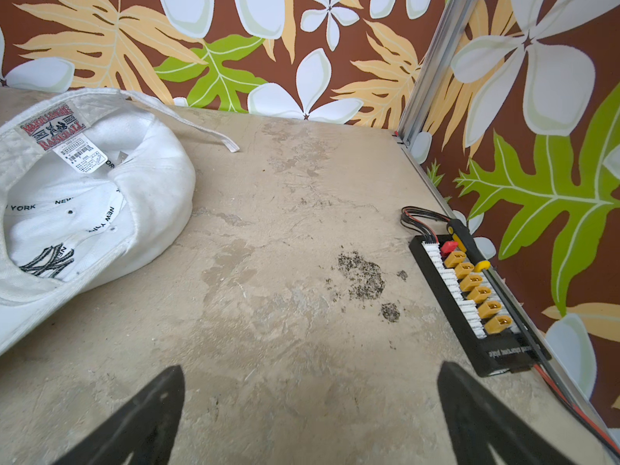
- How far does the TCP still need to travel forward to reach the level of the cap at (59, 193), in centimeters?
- Roughly 19.5 cm ahead of the tips.
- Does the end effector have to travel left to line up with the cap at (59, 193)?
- yes
